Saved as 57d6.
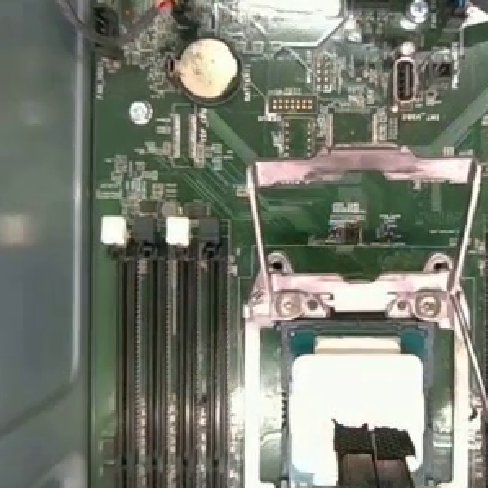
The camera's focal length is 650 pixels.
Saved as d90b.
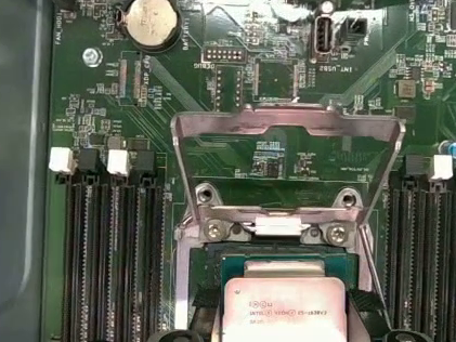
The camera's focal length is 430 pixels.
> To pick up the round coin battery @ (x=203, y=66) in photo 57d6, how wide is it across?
2.2 centimetres
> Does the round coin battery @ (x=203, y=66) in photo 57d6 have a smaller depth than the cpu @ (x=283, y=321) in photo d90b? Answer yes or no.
No
